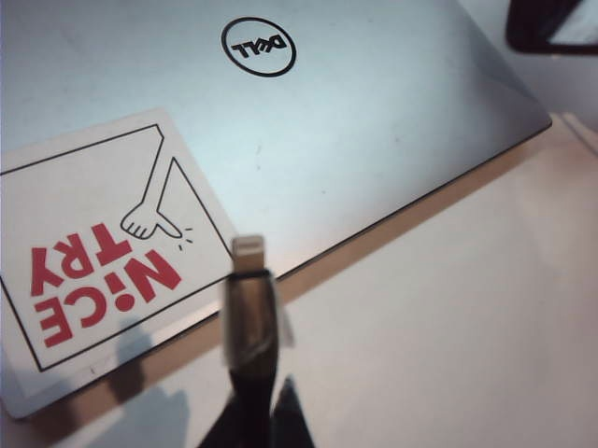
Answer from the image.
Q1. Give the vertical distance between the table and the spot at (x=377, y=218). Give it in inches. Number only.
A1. 0.7

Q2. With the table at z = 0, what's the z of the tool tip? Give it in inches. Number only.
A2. 3.5

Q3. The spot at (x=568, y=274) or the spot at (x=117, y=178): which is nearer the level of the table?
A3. spot at (x=568, y=274)

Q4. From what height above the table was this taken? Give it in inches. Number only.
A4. 7.5

